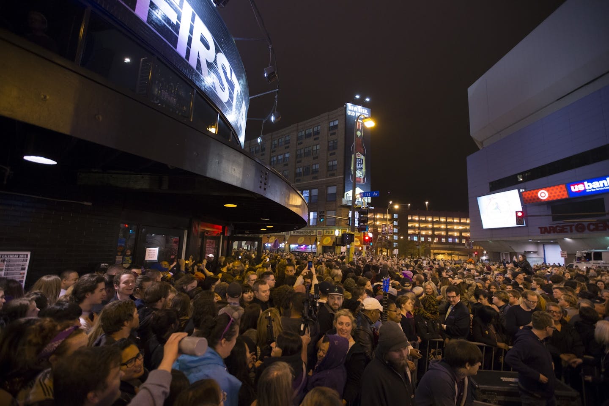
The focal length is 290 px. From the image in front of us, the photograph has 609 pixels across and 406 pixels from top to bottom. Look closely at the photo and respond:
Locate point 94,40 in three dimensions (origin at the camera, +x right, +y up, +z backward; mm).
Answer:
(-4508, 3489, -6180)

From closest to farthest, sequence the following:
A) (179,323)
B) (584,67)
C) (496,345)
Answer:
1. (179,323)
2. (496,345)
3. (584,67)

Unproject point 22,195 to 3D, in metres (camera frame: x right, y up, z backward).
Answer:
(-5.90, 0.15, -6.00)

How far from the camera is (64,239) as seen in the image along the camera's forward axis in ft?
22.6

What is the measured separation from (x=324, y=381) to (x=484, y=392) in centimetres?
302

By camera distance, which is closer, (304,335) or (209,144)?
(304,335)

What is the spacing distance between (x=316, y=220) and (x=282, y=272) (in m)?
43.9

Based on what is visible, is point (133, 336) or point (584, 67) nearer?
point (133, 336)

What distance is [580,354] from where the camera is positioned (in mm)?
5109

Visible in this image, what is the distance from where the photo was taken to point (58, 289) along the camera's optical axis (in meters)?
4.67

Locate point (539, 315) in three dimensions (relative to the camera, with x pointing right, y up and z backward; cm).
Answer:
(367, -176, -448)

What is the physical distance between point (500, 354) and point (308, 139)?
177 ft

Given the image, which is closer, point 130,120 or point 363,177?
point 130,120

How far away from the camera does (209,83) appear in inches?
400

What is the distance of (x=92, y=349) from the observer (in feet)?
6.07

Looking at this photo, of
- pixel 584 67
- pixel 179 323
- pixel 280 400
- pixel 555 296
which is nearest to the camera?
pixel 280 400

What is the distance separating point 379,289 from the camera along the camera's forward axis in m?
8.61

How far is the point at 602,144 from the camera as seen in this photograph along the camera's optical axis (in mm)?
29234

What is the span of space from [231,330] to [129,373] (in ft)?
2.93

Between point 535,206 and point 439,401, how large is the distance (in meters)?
44.9

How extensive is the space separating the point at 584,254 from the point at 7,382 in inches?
1454

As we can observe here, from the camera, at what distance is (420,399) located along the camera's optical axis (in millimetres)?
3189

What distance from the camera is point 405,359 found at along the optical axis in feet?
10.2
